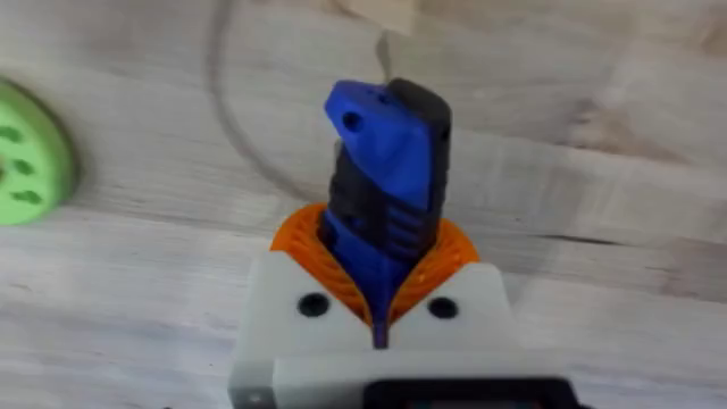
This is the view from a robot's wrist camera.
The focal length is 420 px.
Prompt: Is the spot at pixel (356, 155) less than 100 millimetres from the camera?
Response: no

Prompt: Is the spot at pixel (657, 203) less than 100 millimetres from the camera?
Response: no

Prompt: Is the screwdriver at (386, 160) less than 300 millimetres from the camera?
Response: yes

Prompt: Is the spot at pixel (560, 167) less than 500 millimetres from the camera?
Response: yes

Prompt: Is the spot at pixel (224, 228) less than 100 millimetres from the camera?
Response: no

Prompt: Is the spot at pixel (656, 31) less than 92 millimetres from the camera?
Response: no

